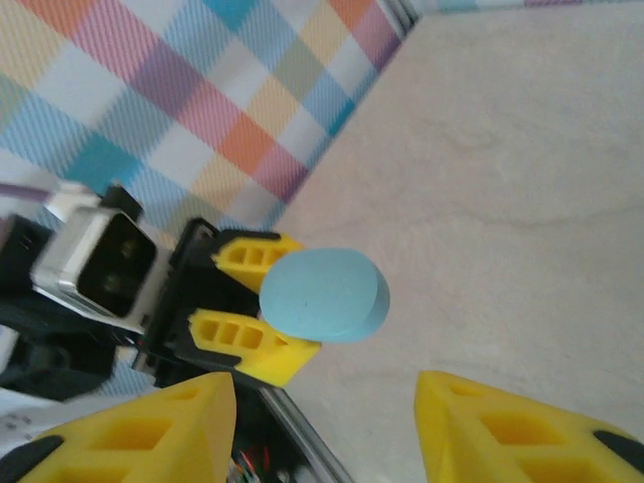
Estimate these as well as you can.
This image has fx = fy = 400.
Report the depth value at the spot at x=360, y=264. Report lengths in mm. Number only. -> 171
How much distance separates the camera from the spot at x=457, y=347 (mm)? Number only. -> 455
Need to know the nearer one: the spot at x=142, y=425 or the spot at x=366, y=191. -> spot at x=142, y=425
